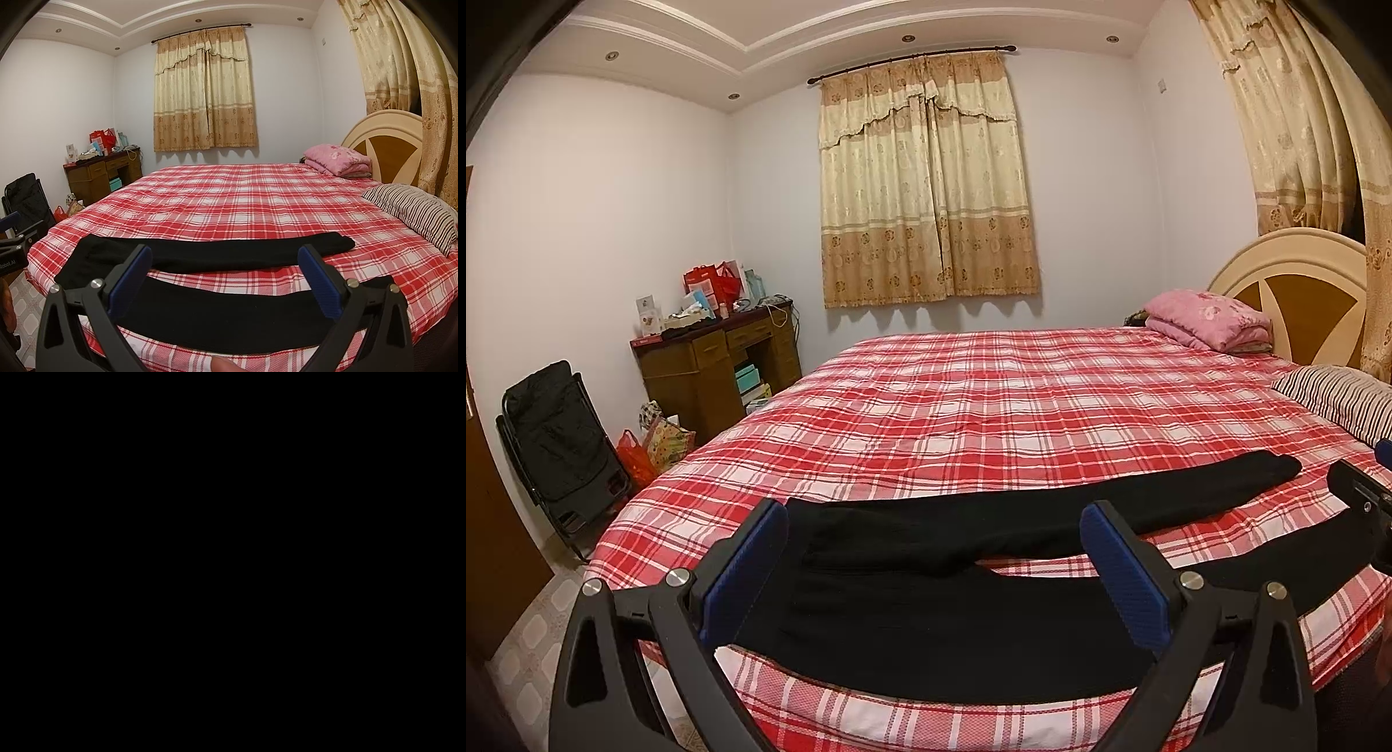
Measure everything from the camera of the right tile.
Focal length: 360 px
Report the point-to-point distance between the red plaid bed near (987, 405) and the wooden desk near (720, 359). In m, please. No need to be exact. 1.7 m
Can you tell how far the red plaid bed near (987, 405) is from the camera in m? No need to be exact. 0.8 m
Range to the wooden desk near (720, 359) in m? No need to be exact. 1.8 m
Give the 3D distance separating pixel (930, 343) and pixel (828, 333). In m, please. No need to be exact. 1.4 m
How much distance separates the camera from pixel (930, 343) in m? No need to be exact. 1.5 m
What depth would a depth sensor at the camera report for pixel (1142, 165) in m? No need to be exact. 1.8 m
